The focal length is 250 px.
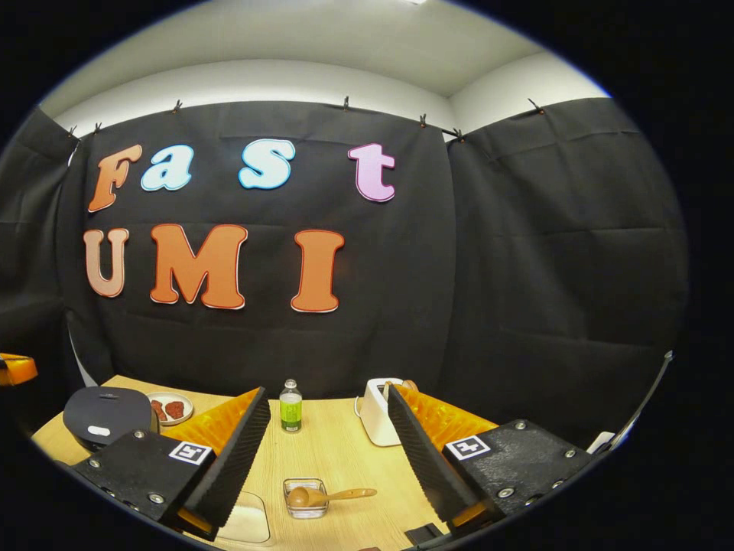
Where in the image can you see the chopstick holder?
(306,511)

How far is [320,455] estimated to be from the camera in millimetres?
444

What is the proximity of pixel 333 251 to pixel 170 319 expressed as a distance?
0.64m

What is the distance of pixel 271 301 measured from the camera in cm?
74.5

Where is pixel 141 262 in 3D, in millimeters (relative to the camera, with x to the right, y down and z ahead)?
(-771, -61, 576)

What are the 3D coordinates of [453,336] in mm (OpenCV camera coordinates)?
(358, 271, 915)

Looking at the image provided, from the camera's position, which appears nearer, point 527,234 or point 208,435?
point 208,435

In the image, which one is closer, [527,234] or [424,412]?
[424,412]

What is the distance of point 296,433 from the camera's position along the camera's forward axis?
53.0cm

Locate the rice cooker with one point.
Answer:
(106, 414)

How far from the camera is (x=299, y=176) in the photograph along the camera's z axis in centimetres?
76.0

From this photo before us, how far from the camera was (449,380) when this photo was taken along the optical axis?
87.5 cm

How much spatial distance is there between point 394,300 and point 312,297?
29.6 centimetres

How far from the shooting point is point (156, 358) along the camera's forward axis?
0.60 m

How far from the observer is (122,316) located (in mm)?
549

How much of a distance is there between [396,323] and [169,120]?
1353mm

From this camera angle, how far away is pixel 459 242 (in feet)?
3.15

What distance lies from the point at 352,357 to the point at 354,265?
0.37 meters

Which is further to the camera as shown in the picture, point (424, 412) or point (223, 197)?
point (223, 197)
